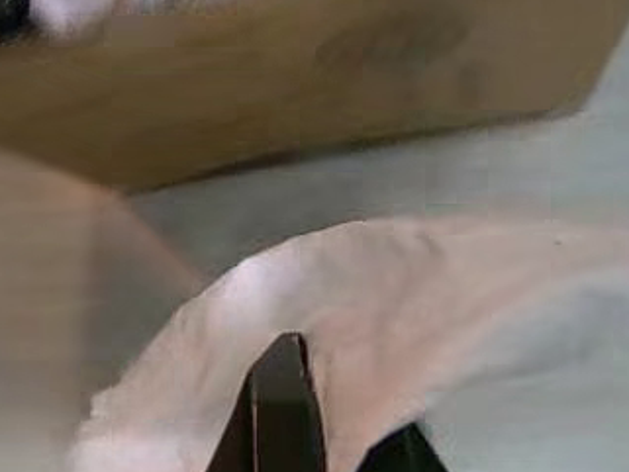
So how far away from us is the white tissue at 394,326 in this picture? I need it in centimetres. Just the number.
9.7
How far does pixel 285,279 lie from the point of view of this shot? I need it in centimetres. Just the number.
13.7
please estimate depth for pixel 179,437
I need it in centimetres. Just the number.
12.2
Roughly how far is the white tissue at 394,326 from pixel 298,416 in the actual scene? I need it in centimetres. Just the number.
2.1
